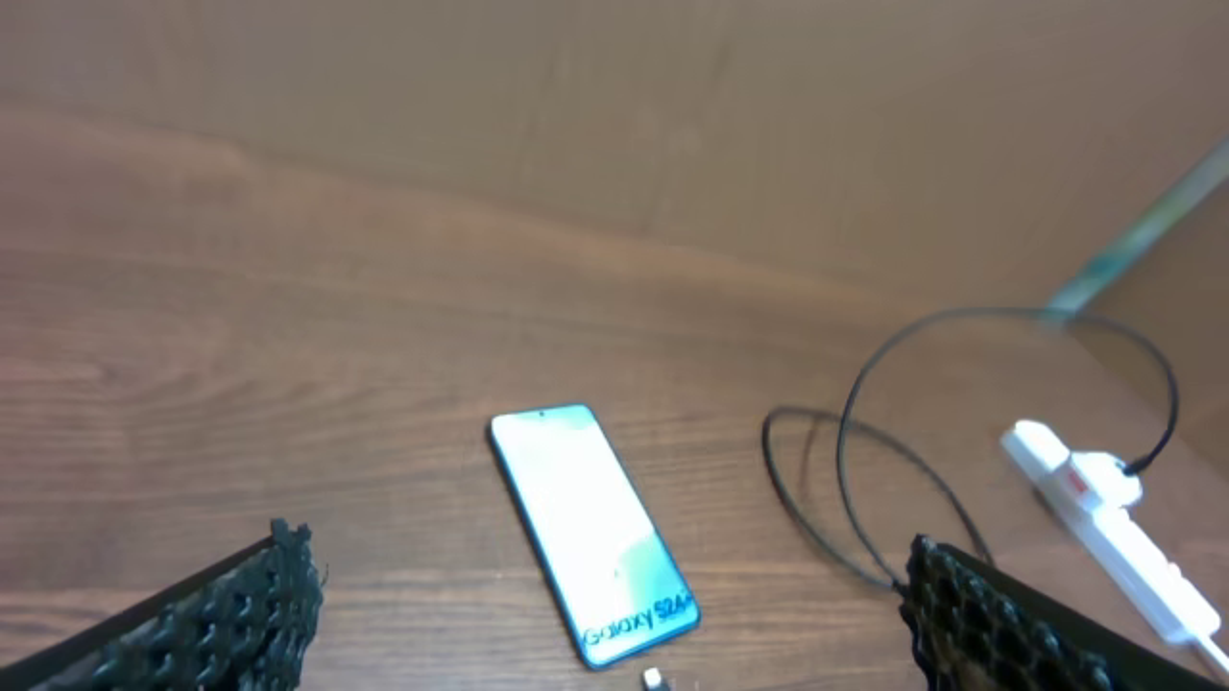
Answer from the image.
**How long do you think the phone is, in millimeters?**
156 millimetres

